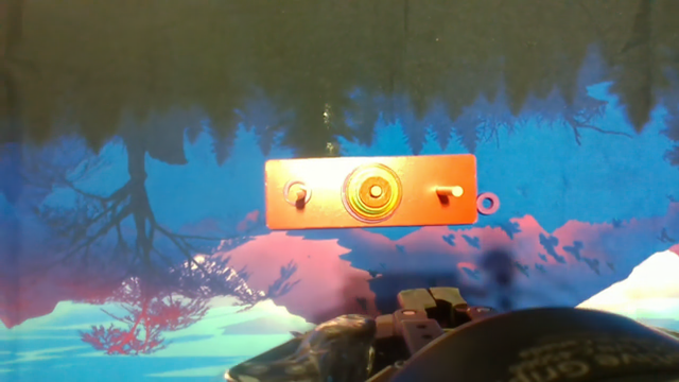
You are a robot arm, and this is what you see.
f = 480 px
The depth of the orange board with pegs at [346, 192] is 15.6 inches.
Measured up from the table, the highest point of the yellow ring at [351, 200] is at 1.8 inches.
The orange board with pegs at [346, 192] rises 2.5 inches from the table.
